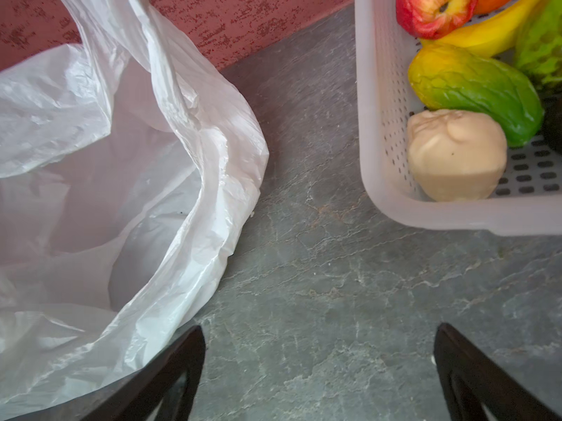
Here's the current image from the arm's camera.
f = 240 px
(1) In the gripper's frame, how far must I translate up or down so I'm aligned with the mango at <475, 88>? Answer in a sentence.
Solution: The gripper's vertical error to the mango at <475, 88>, expressed in its own frame, is 0.083 m up.
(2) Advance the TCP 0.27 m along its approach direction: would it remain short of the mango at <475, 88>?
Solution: No.
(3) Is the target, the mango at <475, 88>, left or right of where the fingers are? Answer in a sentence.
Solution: To center on the mango at <475, 88>, the arm must translate right.
